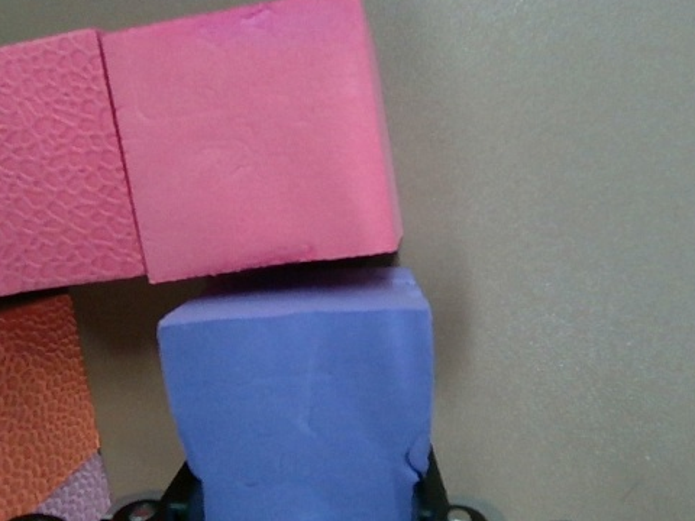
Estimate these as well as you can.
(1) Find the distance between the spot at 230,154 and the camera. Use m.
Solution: Around 0.129 m.
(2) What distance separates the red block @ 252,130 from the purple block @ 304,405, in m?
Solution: Estimated: 0.063 m.
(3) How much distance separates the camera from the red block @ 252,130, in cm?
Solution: Maybe 12.8 cm.
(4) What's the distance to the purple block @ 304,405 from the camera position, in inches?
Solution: It's roughly 4.8 in from the lens.
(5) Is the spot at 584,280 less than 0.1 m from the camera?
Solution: No.
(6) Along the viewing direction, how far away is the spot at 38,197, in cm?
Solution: I'd say 13.5 cm.
